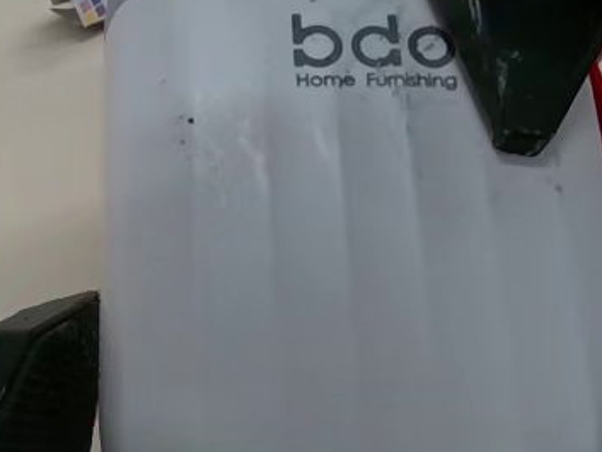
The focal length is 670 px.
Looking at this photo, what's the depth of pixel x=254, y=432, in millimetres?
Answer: 67
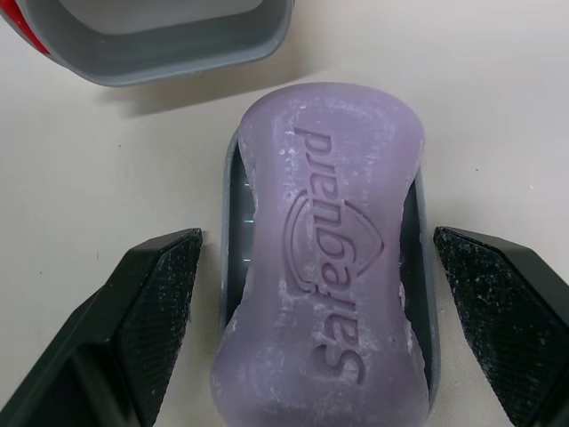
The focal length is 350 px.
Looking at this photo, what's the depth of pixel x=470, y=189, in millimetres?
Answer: 105
